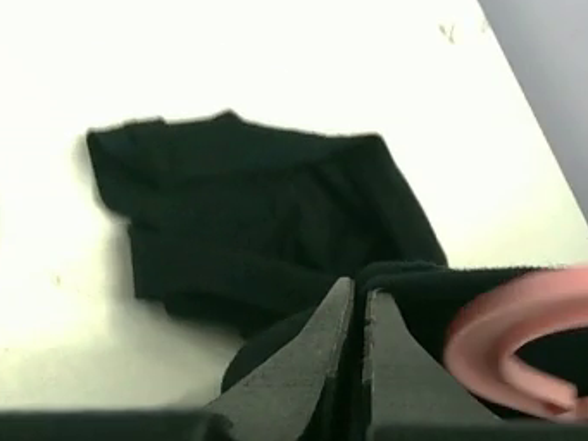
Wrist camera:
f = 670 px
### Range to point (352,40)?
approx. 57.1 cm

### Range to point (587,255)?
approx. 67.6 cm

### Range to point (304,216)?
approx. 39.9 cm

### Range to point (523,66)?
approx. 78.0 cm

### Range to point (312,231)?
approx. 39.8 cm

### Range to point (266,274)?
approx. 36.7 cm

